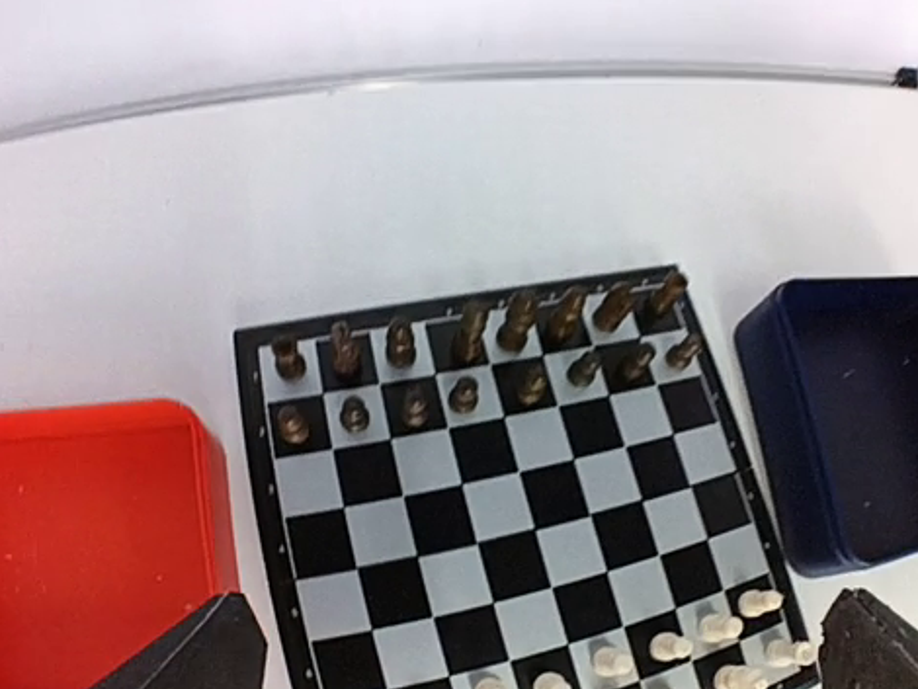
the board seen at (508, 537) left-right offset from the fingertips: Left: 0.7 inches
lateral correction for the dark blue tray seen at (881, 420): Right: 9.7 inches
the white pawn seen at (756, 604) left/right from fingers: Right: 4.7 inches
